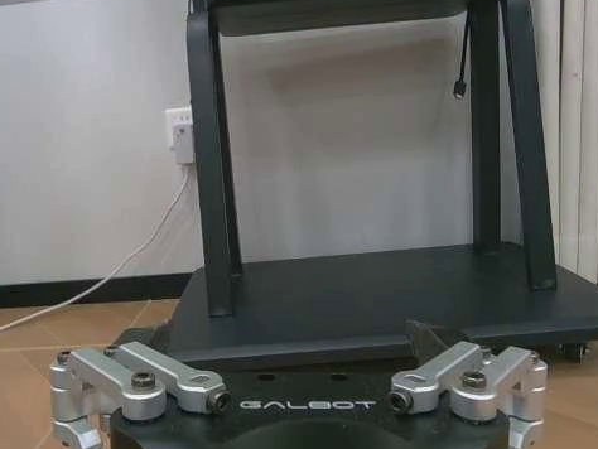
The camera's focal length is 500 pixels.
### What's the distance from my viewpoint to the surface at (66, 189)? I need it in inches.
43.5in.

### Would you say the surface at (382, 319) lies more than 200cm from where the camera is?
No.

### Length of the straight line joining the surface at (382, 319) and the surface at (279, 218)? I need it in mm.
428mm.

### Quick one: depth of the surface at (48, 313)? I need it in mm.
1108mm.

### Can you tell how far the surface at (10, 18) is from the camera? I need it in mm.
1023mm.

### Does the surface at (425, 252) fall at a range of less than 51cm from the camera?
No.

